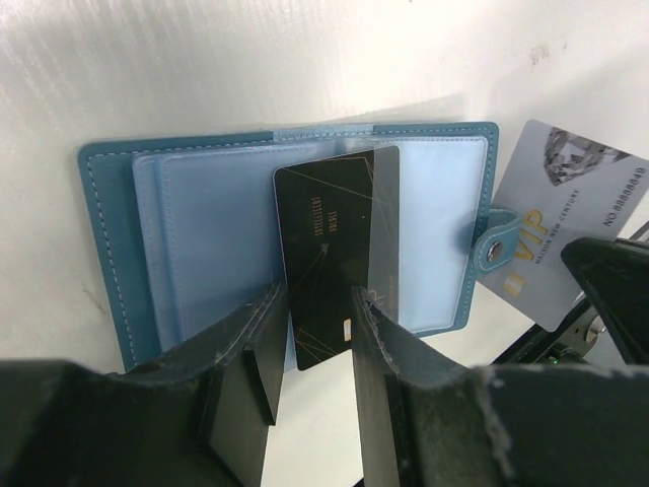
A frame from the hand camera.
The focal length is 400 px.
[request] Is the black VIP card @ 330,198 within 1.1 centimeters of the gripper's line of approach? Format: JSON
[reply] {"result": false}
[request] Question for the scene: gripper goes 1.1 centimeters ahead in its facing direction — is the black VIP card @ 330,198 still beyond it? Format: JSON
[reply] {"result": true}
